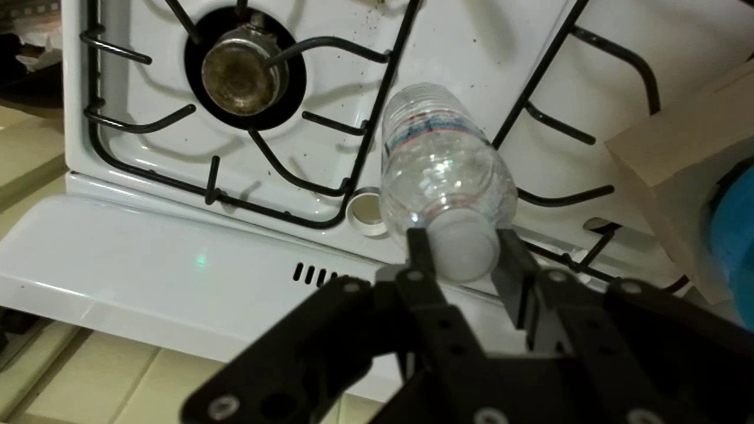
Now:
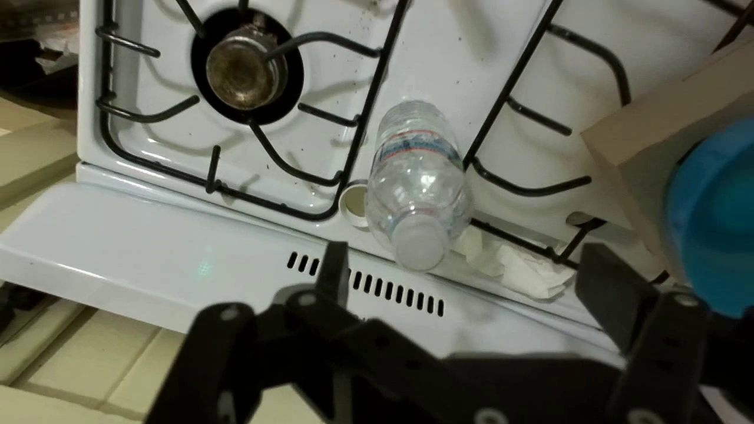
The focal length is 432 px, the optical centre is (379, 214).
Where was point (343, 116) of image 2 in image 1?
[350, 124]
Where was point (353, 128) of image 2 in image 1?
[360, 136]
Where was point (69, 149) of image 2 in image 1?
[55, 150]
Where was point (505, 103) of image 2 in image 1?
[524, 109]
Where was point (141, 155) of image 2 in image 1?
[134, 163]
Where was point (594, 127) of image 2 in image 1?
[620, 136]
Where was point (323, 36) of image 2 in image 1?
[328, 41]
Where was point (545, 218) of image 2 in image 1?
[561, 224]
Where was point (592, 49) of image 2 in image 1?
[621, 55]
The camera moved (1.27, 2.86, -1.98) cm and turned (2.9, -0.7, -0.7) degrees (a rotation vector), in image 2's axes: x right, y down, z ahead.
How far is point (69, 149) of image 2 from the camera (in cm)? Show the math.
In image 1: (55, 150)
Lens distortion: small
Corrected for the turn = (55, 150) rotated by (-2.9, 0.7, 0.7) degrees = (66, 169)
Parallax in y = 169 - 149 = 20 px
Pixels from centre = 169 - 214 = -45 px
Depth = (focal length * move down - pixels from centre * move ahead) / parallax = (432 * 2.86 - (-45) * (-1.98)) / 20 = (1235.52 - 89.1) / 20 = 1146.42 / 20 = 57.3 cm
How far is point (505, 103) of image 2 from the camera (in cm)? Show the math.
In image 1: (524, 109)
Lens distortion: small
Corrected for the turn = (524, 109) rotated by (-2.9, 0.7, 0.7) degrees = (529, 133)
Parallax in y = 133 - 103 = 30 px
Pixels from centre = 133 - 214 = -81 px
Depth = (focal length * move down - pixels from centre * move ahead) / parallax = (432 * 2.86 - (-81) * (-1.98)) / 30 = (1235.52 - 160.38) / 30 = 1075.14 / 30 = 35.8 cm
